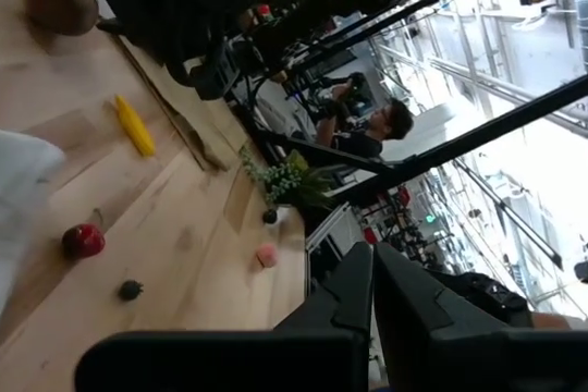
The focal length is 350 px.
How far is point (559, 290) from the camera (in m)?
3.995
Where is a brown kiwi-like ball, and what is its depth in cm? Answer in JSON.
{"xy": [63, 21], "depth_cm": 30.6}
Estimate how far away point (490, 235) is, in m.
4.402
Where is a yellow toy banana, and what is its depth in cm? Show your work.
Location: (131, 121)
Edge pixels: (115, 96), (152, 155)
Span in the image = √((152 − 115)² + (155 − 96)²) = 70 px
Physical span ≈ 6.7 cm
Depth = focal length × physical span / span in the image = 350 × 6.7 / 70 = 33.5 cm
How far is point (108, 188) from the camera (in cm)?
29.8
